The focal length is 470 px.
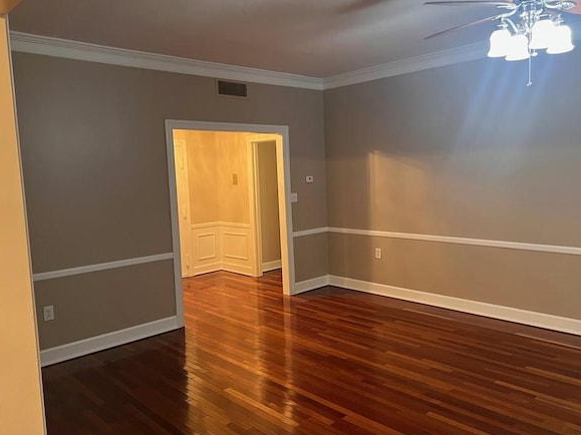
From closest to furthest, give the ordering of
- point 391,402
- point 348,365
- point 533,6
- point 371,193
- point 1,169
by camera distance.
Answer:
point 1,169
point 533,6
point 391,402
point 348,365
point 371,193

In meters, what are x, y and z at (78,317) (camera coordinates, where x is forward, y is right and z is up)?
(4.07, -1.82, -0.86)

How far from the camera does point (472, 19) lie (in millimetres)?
3572

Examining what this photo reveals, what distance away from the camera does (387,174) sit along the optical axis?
5361 millimetres

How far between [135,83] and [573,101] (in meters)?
3.79

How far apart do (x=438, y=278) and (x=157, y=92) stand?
3.41 m

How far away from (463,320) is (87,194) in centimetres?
366

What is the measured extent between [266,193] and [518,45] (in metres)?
4.74

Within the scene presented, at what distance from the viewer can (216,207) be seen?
7.35 m

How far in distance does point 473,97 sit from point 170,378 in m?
3.71

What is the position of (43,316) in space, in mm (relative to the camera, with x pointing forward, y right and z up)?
(3877, -2025, -811)

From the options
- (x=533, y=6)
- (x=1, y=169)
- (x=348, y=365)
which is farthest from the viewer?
(x=348, y=365)

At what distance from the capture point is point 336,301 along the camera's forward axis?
17.8 ft

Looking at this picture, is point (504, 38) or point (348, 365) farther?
point (348, 365)

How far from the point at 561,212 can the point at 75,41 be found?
4325mm

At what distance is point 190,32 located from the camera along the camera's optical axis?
3676 mm

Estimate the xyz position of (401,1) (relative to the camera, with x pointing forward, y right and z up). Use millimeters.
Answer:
(3137, 734, 1424)

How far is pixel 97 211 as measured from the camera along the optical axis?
413cm

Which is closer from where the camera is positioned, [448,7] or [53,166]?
[448,7]

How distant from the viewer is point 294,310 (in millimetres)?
5155

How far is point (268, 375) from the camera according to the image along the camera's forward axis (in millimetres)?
3548

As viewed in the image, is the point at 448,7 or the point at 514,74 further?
the point at 514,74

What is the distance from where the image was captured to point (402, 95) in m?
5.14
